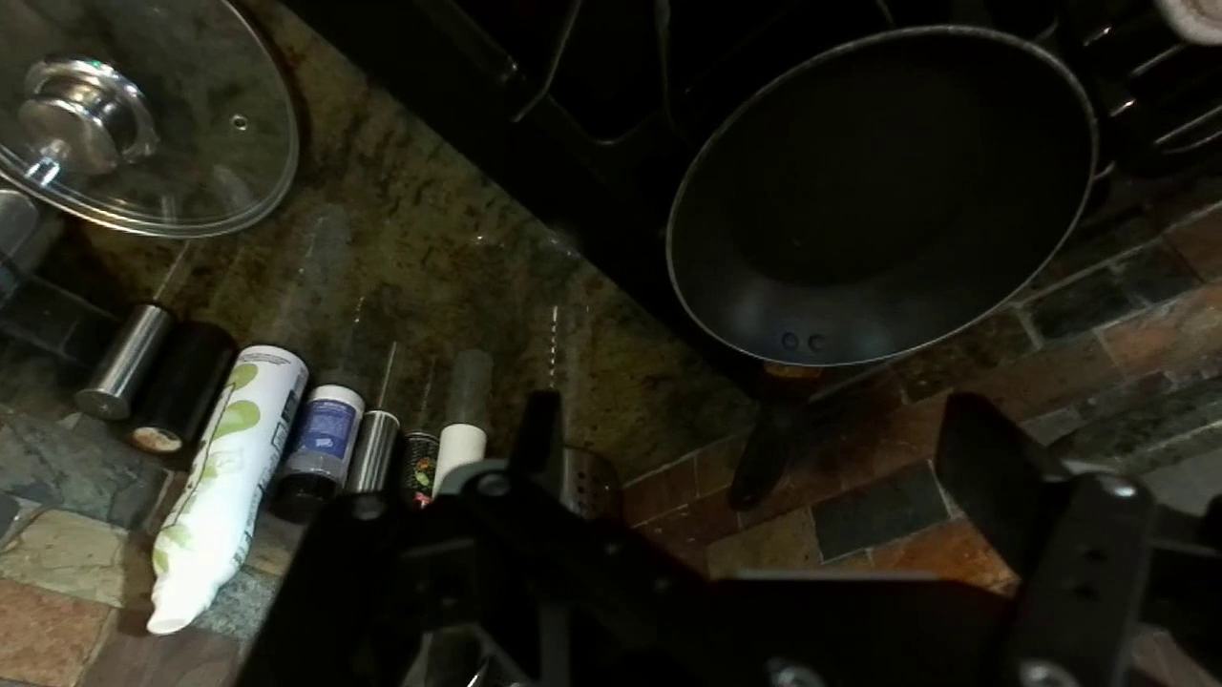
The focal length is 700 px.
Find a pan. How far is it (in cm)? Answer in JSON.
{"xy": [883, 191], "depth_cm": 37.6}
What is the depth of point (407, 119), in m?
0.40
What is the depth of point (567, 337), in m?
0.55
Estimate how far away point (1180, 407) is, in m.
0.42
